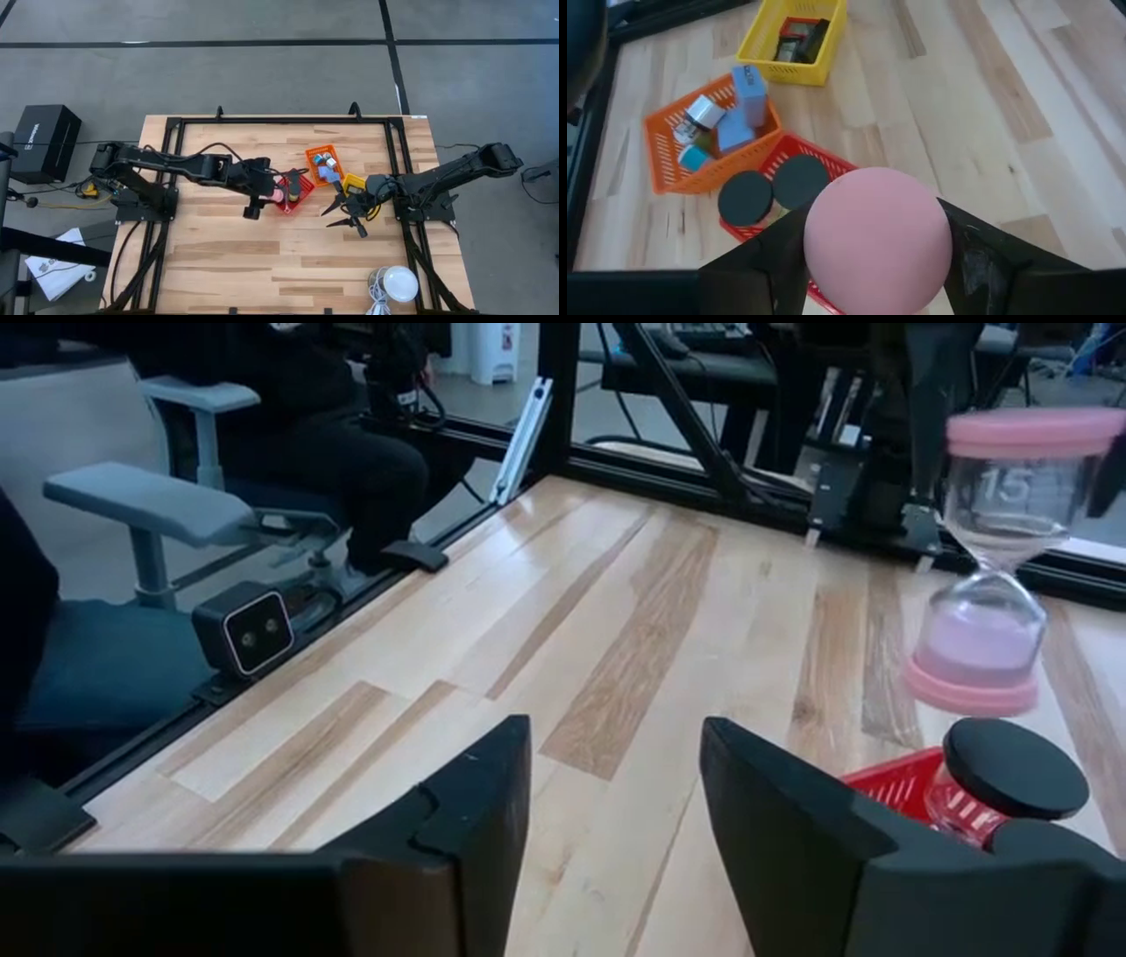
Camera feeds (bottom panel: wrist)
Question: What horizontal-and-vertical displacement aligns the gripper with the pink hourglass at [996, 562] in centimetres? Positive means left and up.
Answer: [-12.3, 1.8]

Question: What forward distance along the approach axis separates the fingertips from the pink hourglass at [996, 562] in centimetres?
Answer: 7.6

